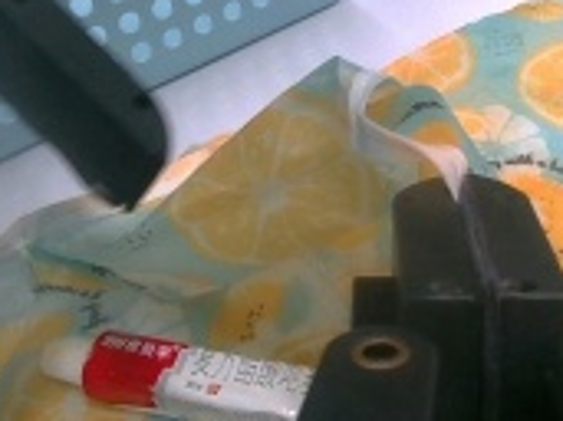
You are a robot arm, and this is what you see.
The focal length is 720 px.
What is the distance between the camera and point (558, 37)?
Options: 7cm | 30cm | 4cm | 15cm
30cm
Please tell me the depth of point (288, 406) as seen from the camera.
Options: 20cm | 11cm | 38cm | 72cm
20cm
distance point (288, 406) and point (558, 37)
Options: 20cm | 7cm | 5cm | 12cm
20cm
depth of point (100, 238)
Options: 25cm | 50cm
25cm
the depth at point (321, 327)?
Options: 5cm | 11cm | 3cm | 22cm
22cm
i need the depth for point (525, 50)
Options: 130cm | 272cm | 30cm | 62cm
30cm
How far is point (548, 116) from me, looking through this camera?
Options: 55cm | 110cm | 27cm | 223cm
27cm
